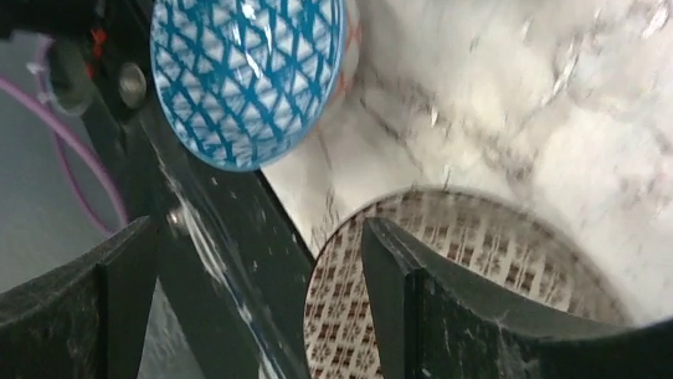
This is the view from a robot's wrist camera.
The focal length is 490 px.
**How much farther forward along the tool axis is the blue bowl near (248, 25) than the fingertips? Answer in inches.**
5.8

**What's the horizontal offset of the blue bowl near (248, 25) from the tool tip in this view? Answer in inches. Use signs: + is left.**
+0.4

